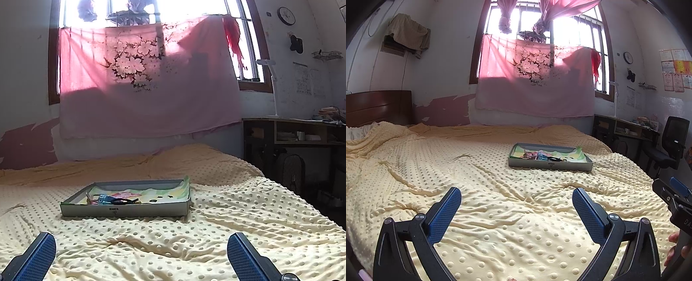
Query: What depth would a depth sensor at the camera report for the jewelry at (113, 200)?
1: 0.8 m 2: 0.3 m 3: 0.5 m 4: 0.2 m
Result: 3
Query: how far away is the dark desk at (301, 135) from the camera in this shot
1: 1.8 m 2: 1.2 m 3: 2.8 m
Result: 2
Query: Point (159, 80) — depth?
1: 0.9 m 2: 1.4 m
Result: 2
